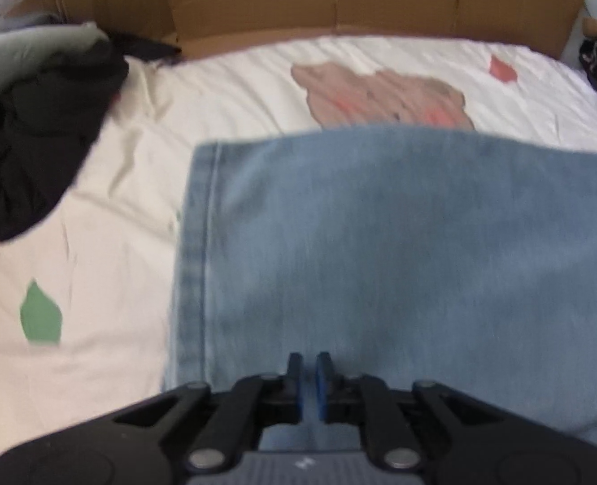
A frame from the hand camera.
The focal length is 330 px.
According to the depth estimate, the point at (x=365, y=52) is 40 cm from the camera.
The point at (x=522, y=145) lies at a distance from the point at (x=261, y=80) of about 29 cm.
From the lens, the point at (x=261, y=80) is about 37 cm away.
